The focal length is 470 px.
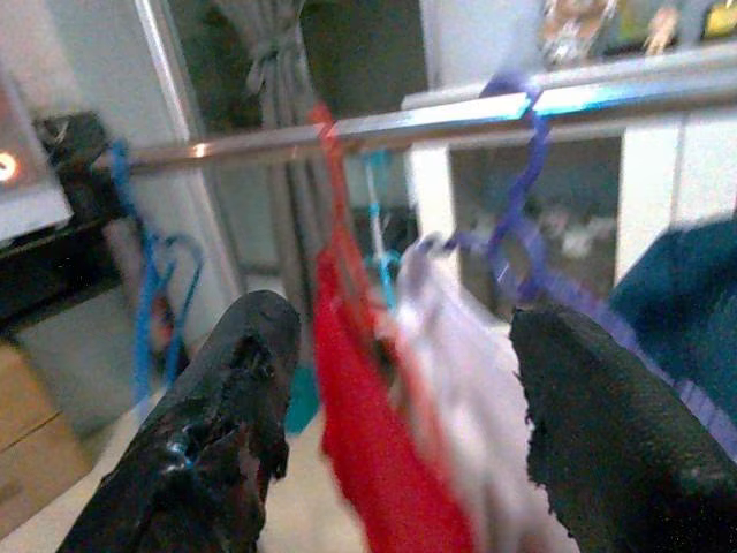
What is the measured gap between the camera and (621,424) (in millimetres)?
66

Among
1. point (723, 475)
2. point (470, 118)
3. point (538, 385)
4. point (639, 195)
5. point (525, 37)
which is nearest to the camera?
point (723, 475)

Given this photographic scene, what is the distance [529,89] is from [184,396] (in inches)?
8.18

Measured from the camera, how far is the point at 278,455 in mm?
75

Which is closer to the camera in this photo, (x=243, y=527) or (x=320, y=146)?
(x=243, y=527)

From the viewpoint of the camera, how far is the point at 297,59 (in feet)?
3.65

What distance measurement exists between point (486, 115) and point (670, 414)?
185 millimetres

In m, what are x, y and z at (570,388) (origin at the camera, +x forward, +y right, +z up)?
(0.078, 0.034, -0.020)

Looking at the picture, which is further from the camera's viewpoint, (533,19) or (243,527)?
(533,19)

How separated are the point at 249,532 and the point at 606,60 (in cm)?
98.3

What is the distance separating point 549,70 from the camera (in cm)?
90.3

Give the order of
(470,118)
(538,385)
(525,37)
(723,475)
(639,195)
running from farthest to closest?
(525,37)
(639,195)
(470,118)
(538,385)
(723,475)

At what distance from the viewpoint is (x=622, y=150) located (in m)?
0.66

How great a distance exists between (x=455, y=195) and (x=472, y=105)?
580 mm

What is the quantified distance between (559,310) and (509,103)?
0.16 metres

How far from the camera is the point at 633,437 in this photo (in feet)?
0.21

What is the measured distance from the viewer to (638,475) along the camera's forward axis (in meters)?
0.06

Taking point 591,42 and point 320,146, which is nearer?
point 320,146

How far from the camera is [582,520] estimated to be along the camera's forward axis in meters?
0.07

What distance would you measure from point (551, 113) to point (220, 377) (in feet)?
0.64

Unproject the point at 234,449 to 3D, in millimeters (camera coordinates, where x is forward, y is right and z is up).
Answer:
(64, -18, -25)

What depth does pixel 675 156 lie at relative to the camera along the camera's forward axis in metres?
0.60

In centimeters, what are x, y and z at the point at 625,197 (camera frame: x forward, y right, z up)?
(65.9, 36.6, 10.1)
